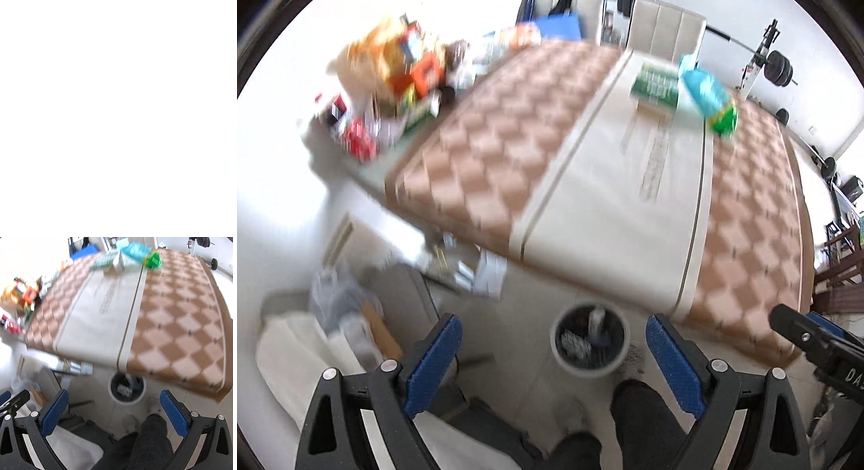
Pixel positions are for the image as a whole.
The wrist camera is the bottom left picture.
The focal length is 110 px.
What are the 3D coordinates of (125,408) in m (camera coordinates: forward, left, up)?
(0.910, -0.087, -0.494)

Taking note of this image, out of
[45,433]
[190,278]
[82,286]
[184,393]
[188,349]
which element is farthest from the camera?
[184,393]

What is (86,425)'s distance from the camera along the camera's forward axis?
0.818 meters

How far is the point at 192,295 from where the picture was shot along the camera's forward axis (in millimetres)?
262

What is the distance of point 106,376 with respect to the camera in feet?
3.419

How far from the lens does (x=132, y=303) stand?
0.308 metres

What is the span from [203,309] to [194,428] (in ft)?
1.144

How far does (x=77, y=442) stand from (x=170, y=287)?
90.9cm

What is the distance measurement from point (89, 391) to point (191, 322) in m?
1.050

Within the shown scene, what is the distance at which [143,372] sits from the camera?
0.843ft

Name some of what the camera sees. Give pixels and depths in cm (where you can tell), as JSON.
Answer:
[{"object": "table", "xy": [177, 326], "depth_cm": 25.5}, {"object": "bin", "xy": [126, 388], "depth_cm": 83.6}, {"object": "carton", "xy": [104, 261]}, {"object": "blue-green packet", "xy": [140, 253]}]

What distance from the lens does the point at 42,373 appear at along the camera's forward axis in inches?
28.40

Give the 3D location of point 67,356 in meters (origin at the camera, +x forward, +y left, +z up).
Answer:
(0.348, 0.164, -0.008)

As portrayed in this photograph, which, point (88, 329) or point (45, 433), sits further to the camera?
point (88, 329)

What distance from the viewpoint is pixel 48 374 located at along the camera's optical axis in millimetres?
703

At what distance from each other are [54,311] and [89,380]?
0.813m

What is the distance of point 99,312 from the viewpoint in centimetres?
33.1

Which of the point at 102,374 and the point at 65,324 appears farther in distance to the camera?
the point at 102,374
